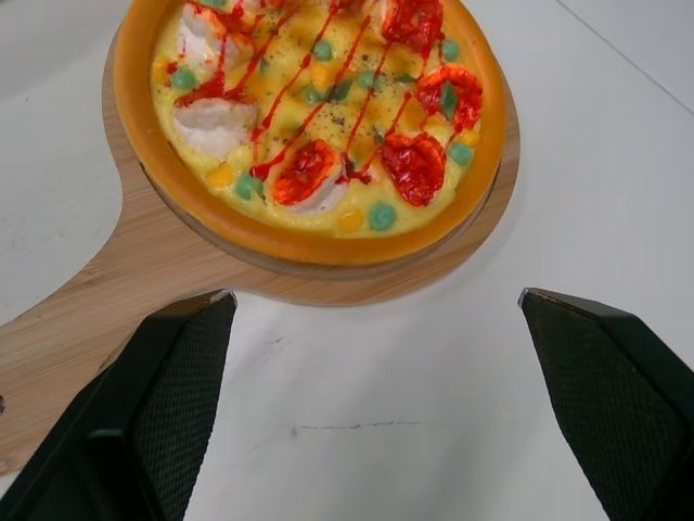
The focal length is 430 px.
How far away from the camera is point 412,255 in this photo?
0.18 metres

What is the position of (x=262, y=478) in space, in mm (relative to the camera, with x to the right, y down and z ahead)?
(-30, 76, 149)

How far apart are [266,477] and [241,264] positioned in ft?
0.26

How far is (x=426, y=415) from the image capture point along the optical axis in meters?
0.17

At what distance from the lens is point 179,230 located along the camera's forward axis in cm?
16.6

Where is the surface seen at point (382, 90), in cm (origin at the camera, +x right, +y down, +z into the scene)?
(1.6, -7.8, 19.1)

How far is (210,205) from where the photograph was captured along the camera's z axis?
157mm

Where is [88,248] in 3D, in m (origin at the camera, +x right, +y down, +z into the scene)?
(-0.098, -0.006, 0.159)

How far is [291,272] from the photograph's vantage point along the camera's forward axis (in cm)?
16.7

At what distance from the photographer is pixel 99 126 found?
173 mm

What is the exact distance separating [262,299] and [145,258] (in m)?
0.05

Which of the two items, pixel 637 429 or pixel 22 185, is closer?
pixel 637 429

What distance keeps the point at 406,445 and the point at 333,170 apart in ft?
0.36

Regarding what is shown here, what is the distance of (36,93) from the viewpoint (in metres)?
0.17

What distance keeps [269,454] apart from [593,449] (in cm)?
11.1

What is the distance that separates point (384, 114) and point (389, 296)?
0.265ft

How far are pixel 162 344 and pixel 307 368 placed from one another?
98 millimetres

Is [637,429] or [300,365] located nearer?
[637,429]

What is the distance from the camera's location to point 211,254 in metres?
0.17

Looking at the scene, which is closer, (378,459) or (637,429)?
(637,429)

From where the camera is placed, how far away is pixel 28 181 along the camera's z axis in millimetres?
162
